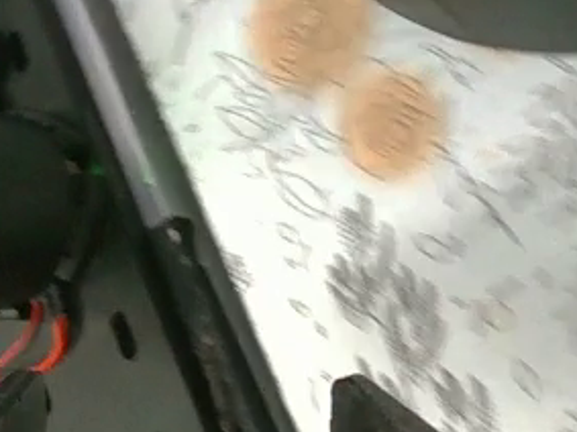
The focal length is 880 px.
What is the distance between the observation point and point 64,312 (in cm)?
27.3

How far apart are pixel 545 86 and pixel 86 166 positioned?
0.452 ft

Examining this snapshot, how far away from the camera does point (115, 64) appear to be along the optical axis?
29.1 centimetres

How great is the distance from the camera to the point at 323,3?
25.4cm

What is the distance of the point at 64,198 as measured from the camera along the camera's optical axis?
265 millimetres

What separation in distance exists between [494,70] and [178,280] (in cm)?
10.7

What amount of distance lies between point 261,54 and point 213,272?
66 mm

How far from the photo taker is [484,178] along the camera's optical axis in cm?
22.4

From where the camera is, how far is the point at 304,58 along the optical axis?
25.4 cm

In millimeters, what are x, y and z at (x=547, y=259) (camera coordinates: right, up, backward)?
(60, -11, -213)

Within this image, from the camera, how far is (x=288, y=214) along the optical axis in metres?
0.250

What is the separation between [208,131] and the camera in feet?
0.878

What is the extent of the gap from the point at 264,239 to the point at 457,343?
6.3 centimetres

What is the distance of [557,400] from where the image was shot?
20.7 centimetres

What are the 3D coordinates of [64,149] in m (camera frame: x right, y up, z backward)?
(-0.071, 0.021, -0.273)

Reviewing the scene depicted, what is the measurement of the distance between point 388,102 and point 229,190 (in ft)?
0.175

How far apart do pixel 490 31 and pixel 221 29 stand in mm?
88

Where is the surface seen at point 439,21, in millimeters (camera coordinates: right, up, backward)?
(36, 47, -225)
